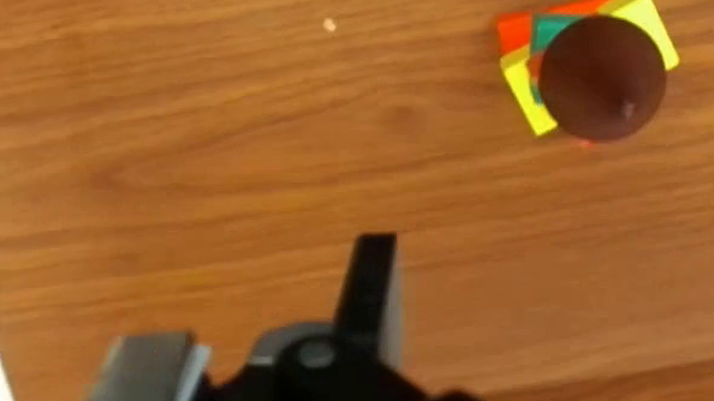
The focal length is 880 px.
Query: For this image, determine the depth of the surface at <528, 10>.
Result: Roughly 0.36 metres.
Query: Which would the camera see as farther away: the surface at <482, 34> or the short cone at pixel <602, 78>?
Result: The surface at <482, 34>.
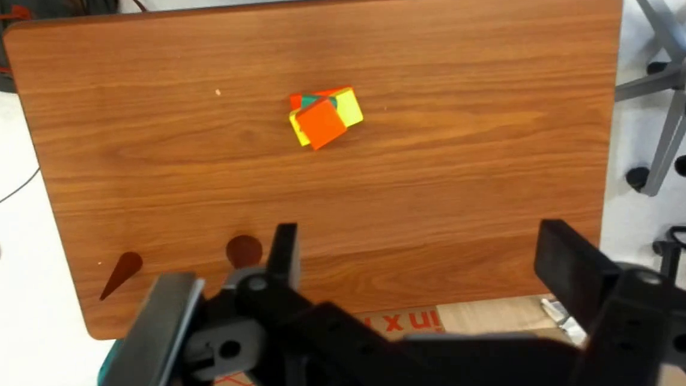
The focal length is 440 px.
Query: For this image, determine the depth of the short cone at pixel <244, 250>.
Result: Roughly 0.46 metres.
